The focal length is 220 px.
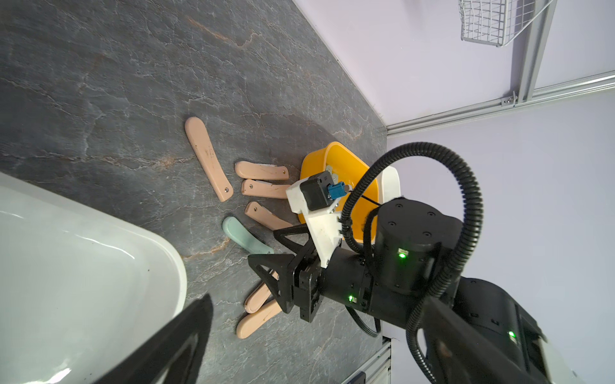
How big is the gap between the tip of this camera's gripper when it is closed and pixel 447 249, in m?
0.112

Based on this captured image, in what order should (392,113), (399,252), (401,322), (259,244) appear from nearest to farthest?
(399,252) → (401,322) → (259,244) → (392,113)

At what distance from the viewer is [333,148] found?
16.04 inches

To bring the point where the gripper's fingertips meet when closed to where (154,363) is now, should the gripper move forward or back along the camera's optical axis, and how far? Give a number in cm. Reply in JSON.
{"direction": "back", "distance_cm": 3.2}

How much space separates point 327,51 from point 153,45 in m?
0.395

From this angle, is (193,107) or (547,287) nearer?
(193,107)

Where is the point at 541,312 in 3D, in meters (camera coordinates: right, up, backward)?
(0.594, -0.297, -0.554)

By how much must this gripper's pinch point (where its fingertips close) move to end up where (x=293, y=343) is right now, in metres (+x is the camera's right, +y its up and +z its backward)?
(-0.028, -0.198, -0.276)

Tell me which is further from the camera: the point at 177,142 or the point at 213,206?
the point at 213,206

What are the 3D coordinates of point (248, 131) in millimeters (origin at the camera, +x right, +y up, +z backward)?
(-92, 81, -322)

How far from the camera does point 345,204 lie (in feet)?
0.689

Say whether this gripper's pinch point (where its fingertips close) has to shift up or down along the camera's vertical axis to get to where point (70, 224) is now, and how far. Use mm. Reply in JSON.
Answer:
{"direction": "up", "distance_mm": 23}

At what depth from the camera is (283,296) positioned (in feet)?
0.772

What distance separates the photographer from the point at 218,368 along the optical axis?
0.875 feet

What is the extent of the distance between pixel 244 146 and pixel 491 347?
30.9 centimetres

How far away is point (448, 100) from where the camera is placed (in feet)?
2.348

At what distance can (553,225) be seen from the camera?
57.2 centimetres

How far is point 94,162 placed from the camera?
0.625 feet

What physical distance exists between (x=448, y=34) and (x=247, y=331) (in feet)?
2.291

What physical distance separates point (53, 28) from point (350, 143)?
51.7 cm

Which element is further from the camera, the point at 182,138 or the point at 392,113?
the point at 392,113

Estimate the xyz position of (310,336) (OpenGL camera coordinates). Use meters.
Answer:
(0.000, -0.260, -0.406)

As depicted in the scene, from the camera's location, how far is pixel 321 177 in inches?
8.56

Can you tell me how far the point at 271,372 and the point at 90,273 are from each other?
274 mm

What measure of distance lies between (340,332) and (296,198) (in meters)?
0.404

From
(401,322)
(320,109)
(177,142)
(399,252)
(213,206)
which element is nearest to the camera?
(399,252)

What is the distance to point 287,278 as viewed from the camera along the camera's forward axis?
22.2 cm
